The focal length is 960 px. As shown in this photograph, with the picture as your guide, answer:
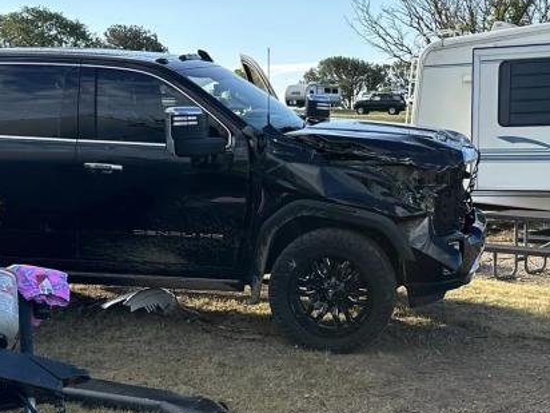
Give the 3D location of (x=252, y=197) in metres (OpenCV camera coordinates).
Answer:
(-0.14, -0.06, 6.33)

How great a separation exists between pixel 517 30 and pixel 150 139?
711cm

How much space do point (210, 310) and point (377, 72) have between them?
44726 mm

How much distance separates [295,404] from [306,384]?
382mm

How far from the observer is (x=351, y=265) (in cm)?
612

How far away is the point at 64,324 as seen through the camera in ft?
23.3

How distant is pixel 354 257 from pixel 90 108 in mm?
2068

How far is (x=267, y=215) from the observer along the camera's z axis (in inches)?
248

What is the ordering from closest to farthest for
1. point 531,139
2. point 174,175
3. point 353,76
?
point 174,175
point 531,139
point 353,76

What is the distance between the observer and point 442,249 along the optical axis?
619 centimetres

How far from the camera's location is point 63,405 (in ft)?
13.6

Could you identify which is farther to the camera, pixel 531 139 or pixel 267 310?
pixel 531 139

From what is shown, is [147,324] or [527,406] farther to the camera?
[147,324]

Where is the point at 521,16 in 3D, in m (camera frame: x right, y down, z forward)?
(6.35, -4.88, 24.55)

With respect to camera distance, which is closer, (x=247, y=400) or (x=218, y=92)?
(x=247, y=400)

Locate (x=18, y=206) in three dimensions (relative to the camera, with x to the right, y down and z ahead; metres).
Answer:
(-1.74, 0.00, 6.65)

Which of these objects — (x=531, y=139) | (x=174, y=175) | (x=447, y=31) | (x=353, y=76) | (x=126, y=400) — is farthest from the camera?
(x=353, y=76)

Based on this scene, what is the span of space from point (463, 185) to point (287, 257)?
1326 mm

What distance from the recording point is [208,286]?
21.4 ft

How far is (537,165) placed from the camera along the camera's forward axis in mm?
11972

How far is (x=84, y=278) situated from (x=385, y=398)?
248 cm

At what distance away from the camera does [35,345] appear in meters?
6.50

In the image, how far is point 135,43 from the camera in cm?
4276
